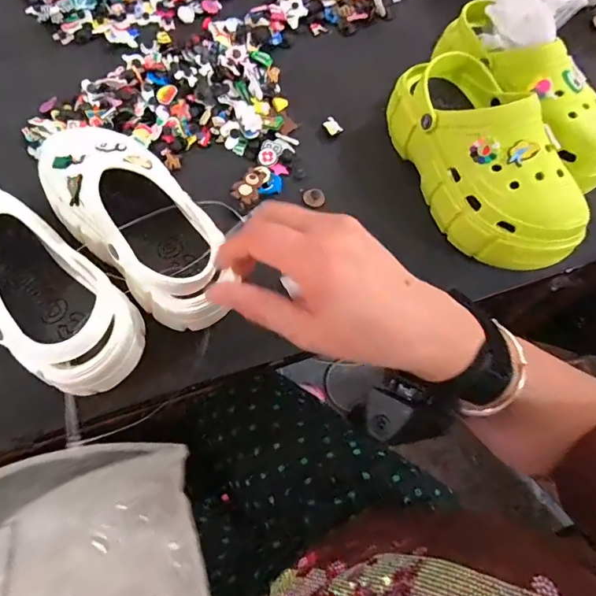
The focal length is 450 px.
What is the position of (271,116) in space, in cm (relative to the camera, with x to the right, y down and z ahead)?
(-3.5, -22.5, 54.1)

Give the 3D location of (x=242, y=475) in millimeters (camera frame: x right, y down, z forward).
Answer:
(-71, 219, 566)

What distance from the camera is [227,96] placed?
1.761ft

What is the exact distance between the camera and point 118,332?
14.32 inches

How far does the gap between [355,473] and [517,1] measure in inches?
20.68

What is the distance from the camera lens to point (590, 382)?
1.166ft

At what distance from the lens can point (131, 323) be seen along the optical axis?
1.217 feet

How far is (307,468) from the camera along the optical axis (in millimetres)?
541

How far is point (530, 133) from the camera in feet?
1.425

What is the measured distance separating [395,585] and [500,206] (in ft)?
1.092

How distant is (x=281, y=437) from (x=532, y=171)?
401mm

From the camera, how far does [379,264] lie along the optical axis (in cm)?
24.9

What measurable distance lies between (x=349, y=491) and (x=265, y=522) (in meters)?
0.102

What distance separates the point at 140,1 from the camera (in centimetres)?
60.6

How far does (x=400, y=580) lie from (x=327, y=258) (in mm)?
202

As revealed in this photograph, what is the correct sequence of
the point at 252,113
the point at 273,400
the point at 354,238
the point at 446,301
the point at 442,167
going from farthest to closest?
the point at 273,400, the point at 252,113, the point at 442,167, the point at 446,301, the point at 354,238

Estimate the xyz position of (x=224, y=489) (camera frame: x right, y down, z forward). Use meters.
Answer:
(-0.093, 0.234, 0.562)

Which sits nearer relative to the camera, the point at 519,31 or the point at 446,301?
the point at 446,301

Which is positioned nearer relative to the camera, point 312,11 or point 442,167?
point 442,167

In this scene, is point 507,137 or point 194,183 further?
point 194,183

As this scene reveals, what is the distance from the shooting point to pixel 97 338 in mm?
355

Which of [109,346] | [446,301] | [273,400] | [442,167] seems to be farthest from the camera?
[273,400]

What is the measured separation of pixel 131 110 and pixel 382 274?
16.49 inches
